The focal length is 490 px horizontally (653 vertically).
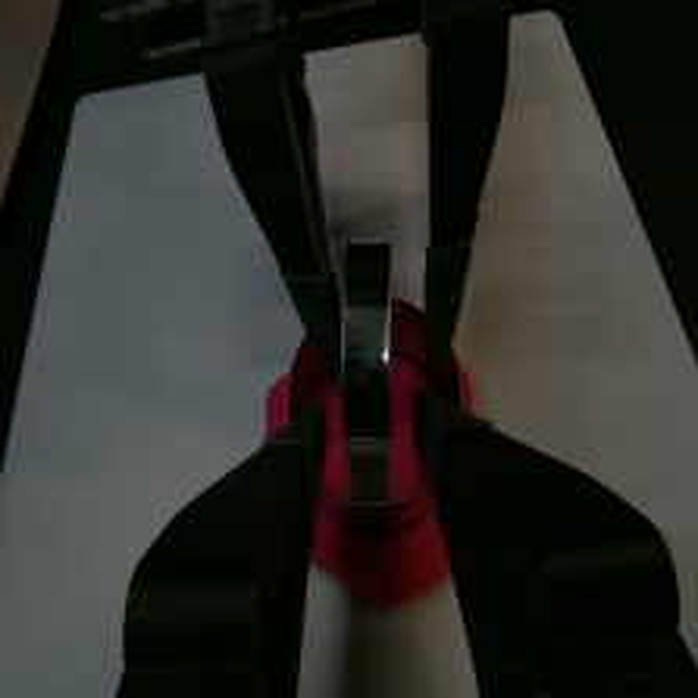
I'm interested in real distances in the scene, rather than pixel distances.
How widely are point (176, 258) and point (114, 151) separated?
6.6 cm

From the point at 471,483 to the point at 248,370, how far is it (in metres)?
0.11

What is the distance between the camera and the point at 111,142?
246 millimetres

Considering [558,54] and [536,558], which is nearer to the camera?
[536,558]

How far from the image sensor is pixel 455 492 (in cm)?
11.3

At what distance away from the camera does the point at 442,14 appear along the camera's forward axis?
0.12m

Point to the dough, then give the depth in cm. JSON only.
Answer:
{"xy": [386, 558], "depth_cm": 15.1}

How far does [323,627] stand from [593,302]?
0.14 meters

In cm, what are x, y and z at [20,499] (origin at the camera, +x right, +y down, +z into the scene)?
(-12.3, 4.2, 18.2)

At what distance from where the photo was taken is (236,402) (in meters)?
0.19

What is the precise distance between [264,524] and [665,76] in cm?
25.5

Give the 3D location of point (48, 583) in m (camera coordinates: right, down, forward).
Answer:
(-0.105, 0.062, 0.169)

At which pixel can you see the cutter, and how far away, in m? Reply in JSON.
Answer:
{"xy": [367, 358], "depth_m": 0.128}

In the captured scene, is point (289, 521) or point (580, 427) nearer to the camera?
point (289, 521)

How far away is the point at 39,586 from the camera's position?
16.9cm

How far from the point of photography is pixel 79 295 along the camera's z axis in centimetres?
21.4

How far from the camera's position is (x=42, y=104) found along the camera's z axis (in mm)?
263

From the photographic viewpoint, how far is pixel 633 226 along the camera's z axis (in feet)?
0.67
